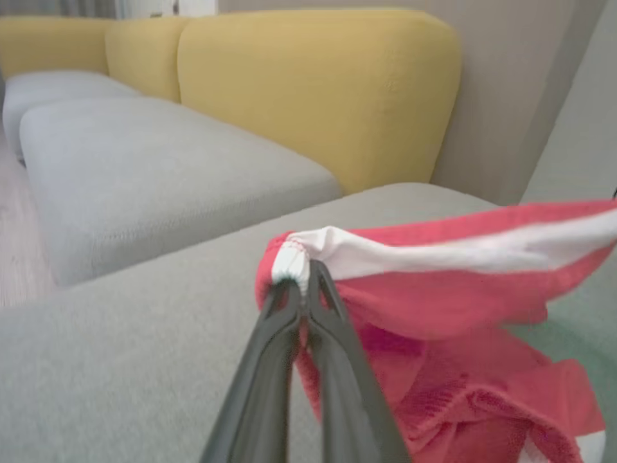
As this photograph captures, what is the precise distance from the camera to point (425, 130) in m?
0.80

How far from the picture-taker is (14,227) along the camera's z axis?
1039 mm

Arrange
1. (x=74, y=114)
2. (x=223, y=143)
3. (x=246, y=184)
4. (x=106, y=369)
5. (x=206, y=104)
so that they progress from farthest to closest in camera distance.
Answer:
1. (x=206, y=104)
2. (x=74, y=114)
3. (x=223, y=143)
4. (x=246, y=184)
5. (x=106, y=369)

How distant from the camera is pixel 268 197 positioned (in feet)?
2.07

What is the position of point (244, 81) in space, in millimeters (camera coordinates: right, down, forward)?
(-208, -489, 1036)

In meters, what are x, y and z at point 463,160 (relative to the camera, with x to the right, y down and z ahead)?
(0.435, -0.200, 0.898)

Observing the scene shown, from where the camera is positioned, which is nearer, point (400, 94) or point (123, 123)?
point (400, 94)

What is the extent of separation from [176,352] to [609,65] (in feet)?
3.75

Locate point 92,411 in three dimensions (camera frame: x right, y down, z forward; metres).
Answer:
(-0.137, 0.114, 0.187)

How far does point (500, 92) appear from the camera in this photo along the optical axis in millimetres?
791

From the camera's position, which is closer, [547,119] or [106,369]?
[106,369]

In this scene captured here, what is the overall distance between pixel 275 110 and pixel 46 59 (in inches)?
79.85

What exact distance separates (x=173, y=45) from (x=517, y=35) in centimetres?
130.8

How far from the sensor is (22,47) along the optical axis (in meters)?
1.87

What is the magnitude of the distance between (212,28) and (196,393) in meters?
1.29

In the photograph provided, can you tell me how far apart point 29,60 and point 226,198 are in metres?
2.33

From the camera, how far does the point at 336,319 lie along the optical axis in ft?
0.26

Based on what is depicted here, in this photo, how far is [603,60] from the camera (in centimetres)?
78.9

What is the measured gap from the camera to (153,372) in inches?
8.47

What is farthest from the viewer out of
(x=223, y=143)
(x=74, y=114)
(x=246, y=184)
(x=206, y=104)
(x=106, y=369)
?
(x=206, y=104)

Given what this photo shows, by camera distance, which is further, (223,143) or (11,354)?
(223,143)

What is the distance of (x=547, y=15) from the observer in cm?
68.6

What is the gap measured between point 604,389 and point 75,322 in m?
0.45
